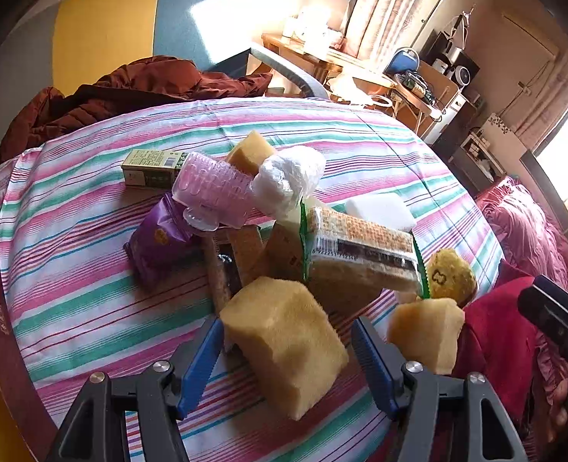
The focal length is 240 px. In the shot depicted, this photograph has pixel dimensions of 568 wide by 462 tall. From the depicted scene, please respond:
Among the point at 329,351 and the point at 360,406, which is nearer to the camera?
the point at 329,351

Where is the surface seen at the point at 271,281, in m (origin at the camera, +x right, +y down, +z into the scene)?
(-0.007, 0.028, 0.129)

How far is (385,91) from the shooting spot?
99.1 centimetres

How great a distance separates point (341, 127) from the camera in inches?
16.49

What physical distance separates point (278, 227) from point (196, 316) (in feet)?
0.306

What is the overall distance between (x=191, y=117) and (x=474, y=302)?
1.482 ft

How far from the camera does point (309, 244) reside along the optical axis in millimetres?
147

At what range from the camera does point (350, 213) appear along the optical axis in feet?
0.870

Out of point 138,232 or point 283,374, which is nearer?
point 283,374

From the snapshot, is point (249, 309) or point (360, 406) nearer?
point (249, 309)

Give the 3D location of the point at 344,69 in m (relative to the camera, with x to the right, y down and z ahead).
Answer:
(0.237, -0.655, 0.765)

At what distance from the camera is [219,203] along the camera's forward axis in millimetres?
175

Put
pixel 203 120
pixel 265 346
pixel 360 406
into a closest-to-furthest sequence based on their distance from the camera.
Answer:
pixel 265 346 → pixel 360 406 → pixel 203 120

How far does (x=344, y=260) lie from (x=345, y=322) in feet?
0.270

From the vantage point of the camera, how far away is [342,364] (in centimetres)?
12.2

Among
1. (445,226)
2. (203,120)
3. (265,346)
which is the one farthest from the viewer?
(445,226)

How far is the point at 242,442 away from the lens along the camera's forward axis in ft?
0.377

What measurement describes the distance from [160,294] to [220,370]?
2.99 inches

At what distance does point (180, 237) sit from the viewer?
0.159m

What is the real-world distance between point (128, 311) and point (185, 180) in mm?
112

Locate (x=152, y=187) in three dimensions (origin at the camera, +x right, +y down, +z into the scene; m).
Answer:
(-0.138, -0.049, 0.219)

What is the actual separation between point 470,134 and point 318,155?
2760 millimetres

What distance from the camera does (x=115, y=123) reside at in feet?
0.884
